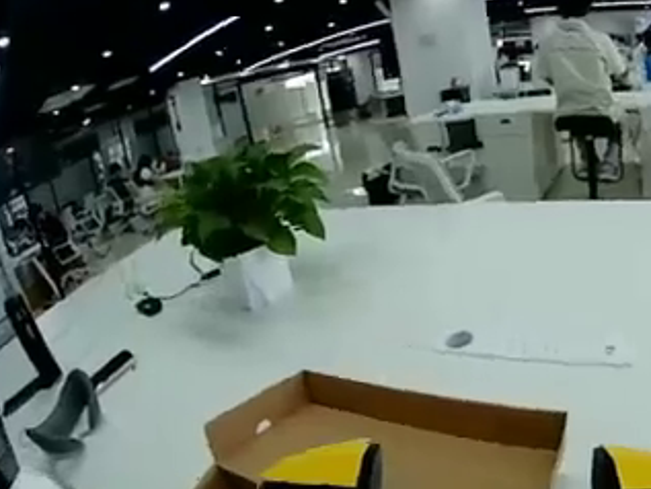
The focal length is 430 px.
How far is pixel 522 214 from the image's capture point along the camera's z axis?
3.065 feet

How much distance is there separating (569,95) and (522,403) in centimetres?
240.8

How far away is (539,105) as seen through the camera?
2.855 metres

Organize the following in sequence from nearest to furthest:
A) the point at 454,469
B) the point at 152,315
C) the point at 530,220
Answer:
the point at 454,469
the point at 530,220
the point at 152,315

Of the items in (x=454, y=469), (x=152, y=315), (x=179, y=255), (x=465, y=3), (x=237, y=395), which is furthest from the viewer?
(x=465, y=3)

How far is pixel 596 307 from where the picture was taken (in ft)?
1.743

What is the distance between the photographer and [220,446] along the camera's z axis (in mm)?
382

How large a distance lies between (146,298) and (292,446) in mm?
854

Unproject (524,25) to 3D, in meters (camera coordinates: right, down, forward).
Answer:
(2.552, -3.130, 5.043)

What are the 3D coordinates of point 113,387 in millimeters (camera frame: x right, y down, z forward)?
(-447, 267, 766)

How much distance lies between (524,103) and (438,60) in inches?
97.42

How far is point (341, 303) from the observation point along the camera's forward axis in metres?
0.797

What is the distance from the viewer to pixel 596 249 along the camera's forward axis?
679 mm

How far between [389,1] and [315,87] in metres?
1.617

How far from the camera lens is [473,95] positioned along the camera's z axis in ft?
16.697

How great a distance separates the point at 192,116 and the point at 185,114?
0.369ft

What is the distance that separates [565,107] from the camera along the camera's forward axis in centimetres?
224.4

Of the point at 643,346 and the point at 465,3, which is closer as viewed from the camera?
the point at 643,346

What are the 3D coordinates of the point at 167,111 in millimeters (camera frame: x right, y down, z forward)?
(-2721, -2082, 6572)

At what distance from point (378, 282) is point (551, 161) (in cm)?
281.8

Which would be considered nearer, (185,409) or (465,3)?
(185,409)

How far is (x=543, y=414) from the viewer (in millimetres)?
317

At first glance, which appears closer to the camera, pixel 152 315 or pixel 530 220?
pixel 530 220
